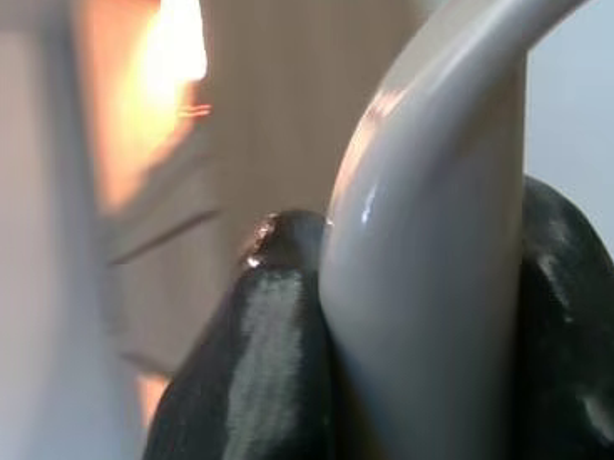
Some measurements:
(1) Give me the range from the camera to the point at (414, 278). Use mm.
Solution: 62 millimetres
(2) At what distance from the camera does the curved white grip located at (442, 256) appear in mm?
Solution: 61 millimetres
